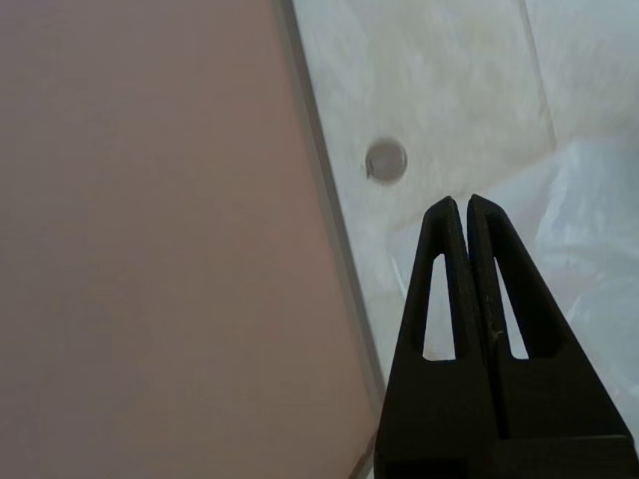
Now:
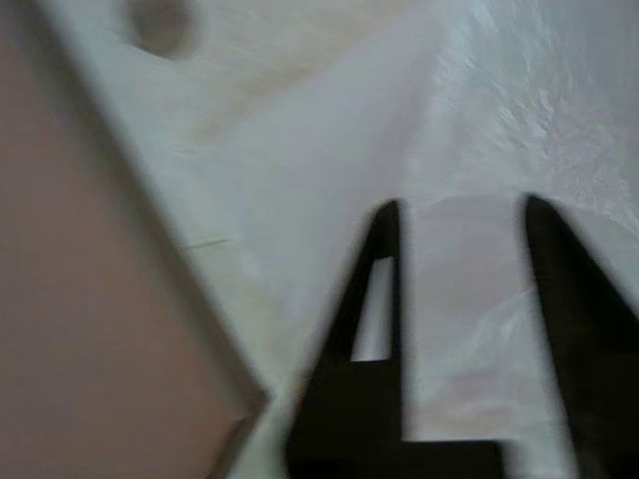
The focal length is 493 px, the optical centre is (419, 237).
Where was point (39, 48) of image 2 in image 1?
[318, 174]
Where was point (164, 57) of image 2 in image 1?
[379, 183]
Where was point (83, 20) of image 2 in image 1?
[339, 162]
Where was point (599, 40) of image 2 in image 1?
[630, 185]
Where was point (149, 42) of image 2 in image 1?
[373, 175]
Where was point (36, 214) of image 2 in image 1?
[314, 256]
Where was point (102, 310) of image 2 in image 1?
[332, 318]
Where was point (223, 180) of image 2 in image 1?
[399, 255]
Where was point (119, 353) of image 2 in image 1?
[337, 346]
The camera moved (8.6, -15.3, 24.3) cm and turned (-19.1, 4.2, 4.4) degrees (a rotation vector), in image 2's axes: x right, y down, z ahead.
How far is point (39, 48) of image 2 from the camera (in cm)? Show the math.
Same point in image 1: (318, 174)
Lens distortion: small
Without the rotation = (318, 174) rotated by (19.1, -4.2, -4.4) degrees = (255, 0)
Parallax in x = 255 - 39 = 216 px
Pixels from centre = 255 - 419 = -164 px
Depth = (focal length · move right - pixels from centre · move ahead) / parallax = (493 · 8.6 - (-164) · 24.3) / 216 = (4239.8 - (-3985.2)) / 216 = 8225 / 216 = 38.1 cm
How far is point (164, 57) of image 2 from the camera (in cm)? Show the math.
Same point in image 1: (379, 183)
Lens distortion: small
Without the rotation = (379, 183) rotated by (19.1, -4.2, -4.4) degrees = (325, 7)
Parallax in x = 325 - 164 = 161 px
Pixels from centre = 325 - 419 = -94 px
Depth = (focal length · move right - pixels from centre · move ahead) / parallax = (493 · 8.6 - (-94) · 24.3) / 161 = (4239.8 - (-2284.2)) / 161 = 6524 / 161 = 40.5 cm
